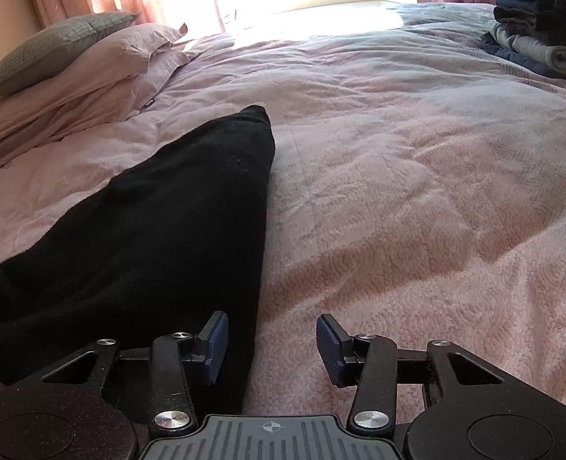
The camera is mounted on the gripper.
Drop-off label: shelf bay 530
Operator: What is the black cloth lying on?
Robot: The pinkish bed cover
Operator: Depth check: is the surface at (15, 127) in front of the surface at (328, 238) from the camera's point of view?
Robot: no
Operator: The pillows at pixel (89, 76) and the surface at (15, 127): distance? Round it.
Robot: About 0.29 metres, straight-line.
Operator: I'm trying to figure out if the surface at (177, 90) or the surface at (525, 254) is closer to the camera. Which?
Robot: That's the surface at (525, 254).
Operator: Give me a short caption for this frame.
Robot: Gripper over a sunlit bed
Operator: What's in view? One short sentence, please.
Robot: A bed with a pinkish cover, a black cloth item, pillows, a stack of folded dark clothes and a black gripper.
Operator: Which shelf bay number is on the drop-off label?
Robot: Bay 530
